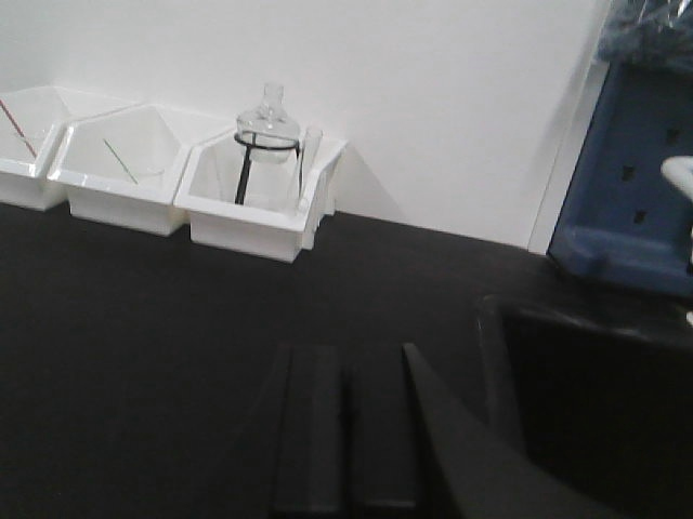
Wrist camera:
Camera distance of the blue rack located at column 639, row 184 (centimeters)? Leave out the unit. 69.6
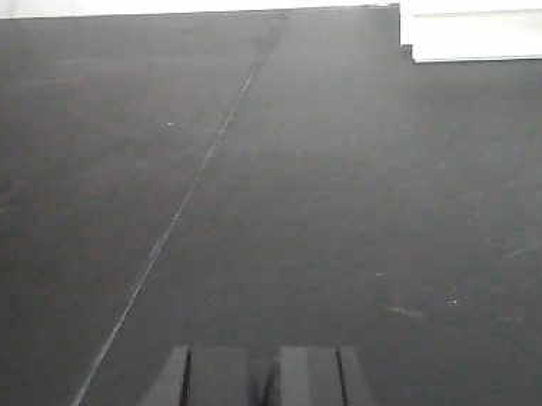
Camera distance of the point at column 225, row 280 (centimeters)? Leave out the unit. 39.3
